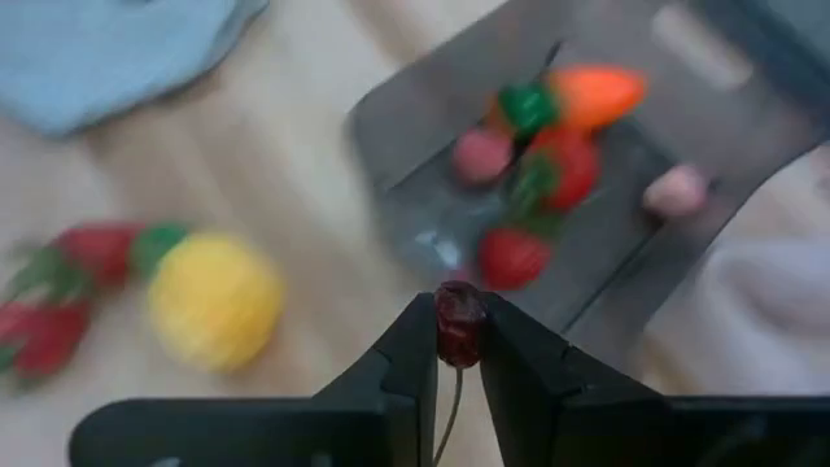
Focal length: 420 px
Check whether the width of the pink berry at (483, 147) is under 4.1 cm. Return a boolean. true
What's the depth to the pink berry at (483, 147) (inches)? 8.9
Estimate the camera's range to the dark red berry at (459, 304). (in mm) 96
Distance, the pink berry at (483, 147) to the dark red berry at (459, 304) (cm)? 14.5
